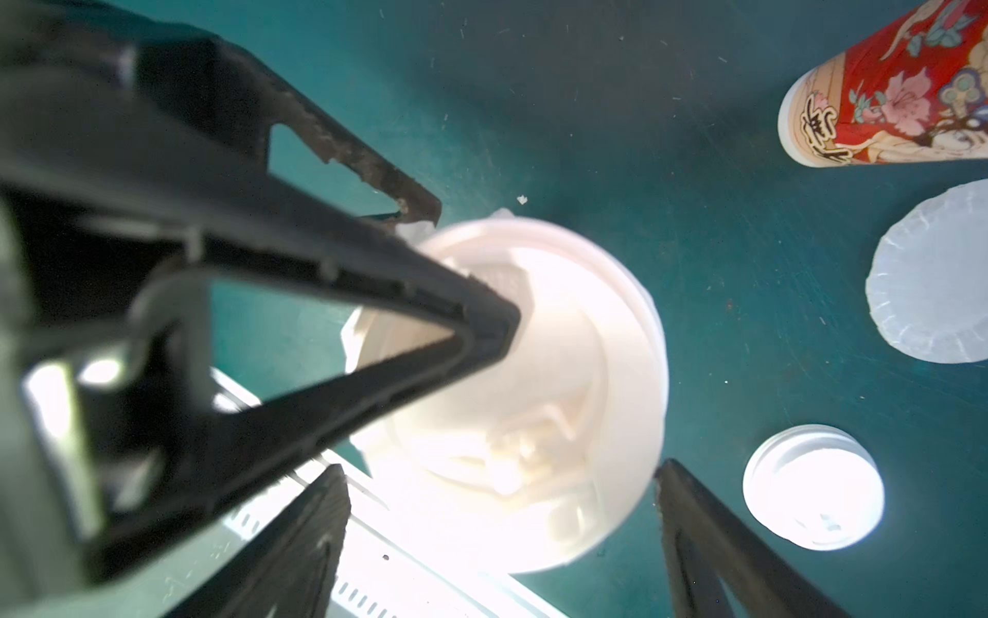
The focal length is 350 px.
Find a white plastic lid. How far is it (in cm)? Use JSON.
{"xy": [562, 400], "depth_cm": 9.3}
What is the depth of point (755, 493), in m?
0.270
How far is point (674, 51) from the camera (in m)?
0.234
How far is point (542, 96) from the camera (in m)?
0.245
